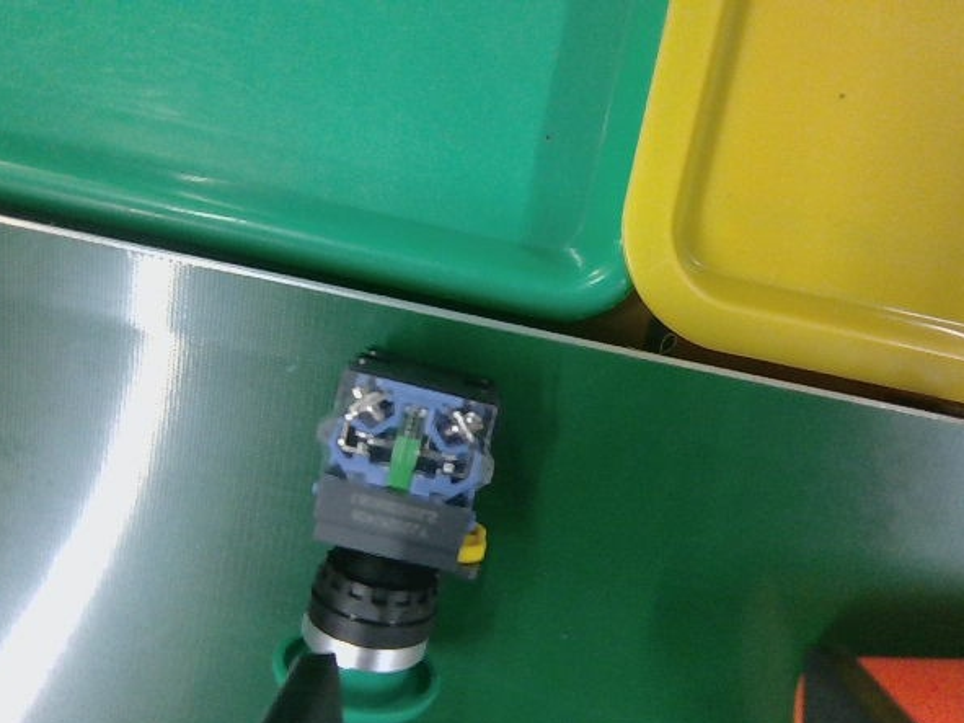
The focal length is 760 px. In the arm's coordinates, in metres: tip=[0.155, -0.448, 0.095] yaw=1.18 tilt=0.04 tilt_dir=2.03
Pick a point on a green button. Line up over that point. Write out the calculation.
Green button: at (402, 482)
Where the gripper would land: (554, 609)
Gap right in the picture ≈ -0.034 m
Gap up in the picture ≈ 0.038 m
Picture right, in the arm's axes = (cos(yaw), sin(yaw)) = (cos(1.18), sin(1.18)) = (0.381, 0.925)
Picture up, in the arm's axes = (-sin(yaw), cos(yaw)) = (-0.925, 0.381)
Move = gap right × picture right + gap up × picture up = -0.034 × (0.381, 0.925) + 0.038 × (-0.925, 0.381) = (-0.048, -0.017) m
Target = tip + move = (0.155, -0.448) + (-0.048, -0.017) = (0.107, -0.465) m
Distance to move = √((-0.048)² + (-0.017)²) = 0.051 m
Lined up before moving (within 0.02 m)? 0.051 ≥ 0.02, so no
